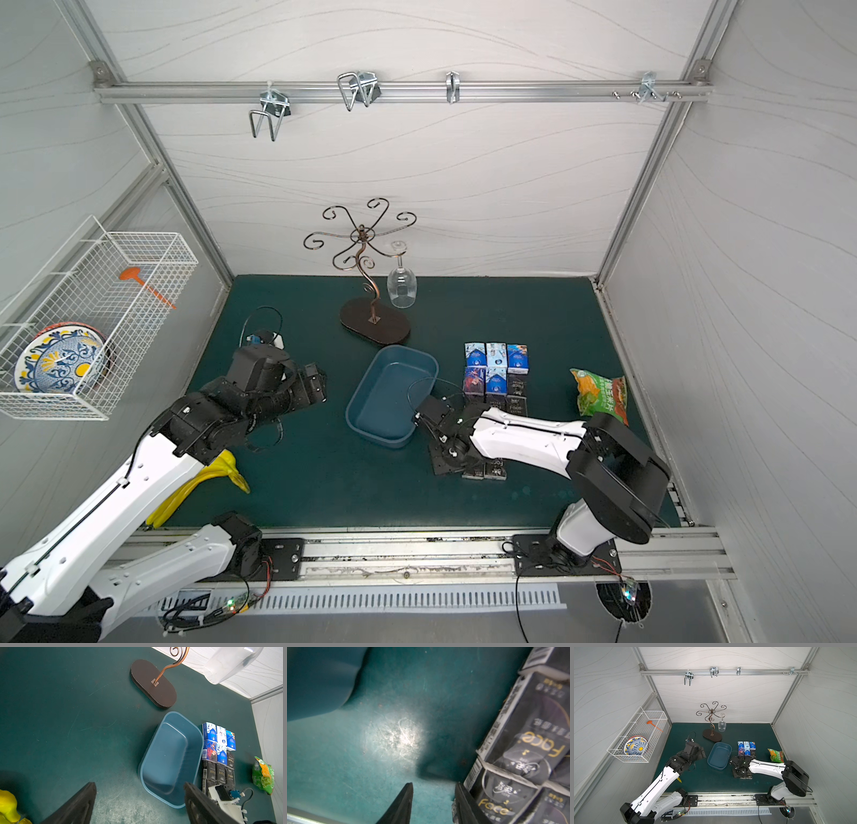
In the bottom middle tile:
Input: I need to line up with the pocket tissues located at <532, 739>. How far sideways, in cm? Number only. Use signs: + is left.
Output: -6.8
